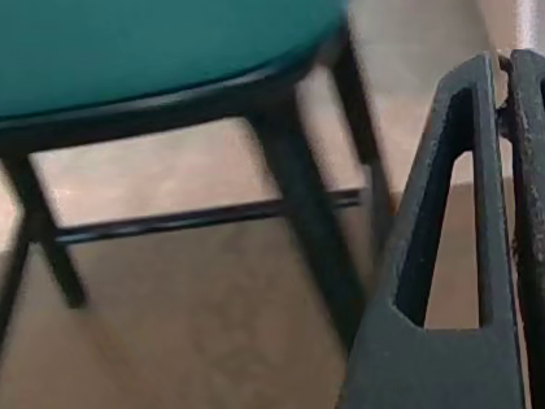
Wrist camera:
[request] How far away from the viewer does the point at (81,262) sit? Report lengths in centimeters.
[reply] ~114.6cm.
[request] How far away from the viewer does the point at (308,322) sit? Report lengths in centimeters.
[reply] ~99.7cm.
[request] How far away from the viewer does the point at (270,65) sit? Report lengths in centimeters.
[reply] ~43.6cm.
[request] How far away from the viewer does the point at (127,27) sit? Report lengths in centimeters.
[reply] ~38.8cm.
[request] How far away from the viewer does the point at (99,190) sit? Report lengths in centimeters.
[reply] ~124.6cm.
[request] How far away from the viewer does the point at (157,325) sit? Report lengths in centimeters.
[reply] ~104.4cm.
